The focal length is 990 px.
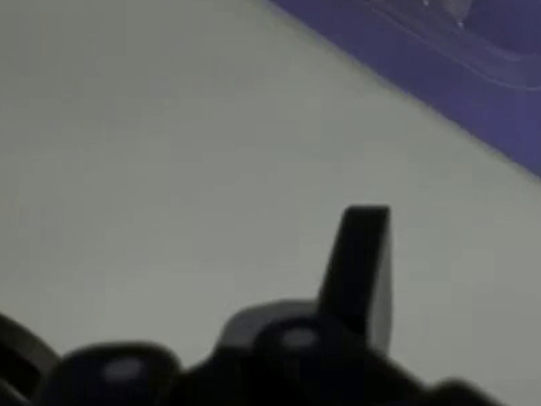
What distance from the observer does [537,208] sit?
1.282ft

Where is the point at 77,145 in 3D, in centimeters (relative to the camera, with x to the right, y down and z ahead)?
(-6.8, -2.2, 38.0)

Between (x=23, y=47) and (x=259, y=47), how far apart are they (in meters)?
0.079

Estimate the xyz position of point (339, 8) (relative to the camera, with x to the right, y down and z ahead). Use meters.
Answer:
(0.024, -0.069, 0.353)

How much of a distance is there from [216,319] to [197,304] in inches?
0.40

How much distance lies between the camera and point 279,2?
353mm

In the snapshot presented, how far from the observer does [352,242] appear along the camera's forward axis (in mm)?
143

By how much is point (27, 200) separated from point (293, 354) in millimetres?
291

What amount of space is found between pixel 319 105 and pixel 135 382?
10.54 inches

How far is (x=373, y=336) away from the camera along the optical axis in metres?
0.134

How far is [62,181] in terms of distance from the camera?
387 mm

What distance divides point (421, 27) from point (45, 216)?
15.7 cm

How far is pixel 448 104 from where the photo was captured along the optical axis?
36.9 cm

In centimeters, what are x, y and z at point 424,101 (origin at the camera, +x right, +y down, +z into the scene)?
(5.8, -3.8, 36.9)

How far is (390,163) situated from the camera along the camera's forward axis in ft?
1.254

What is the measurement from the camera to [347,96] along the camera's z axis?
1.213 feet

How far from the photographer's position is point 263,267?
404 mm

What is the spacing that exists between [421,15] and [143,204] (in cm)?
12.7
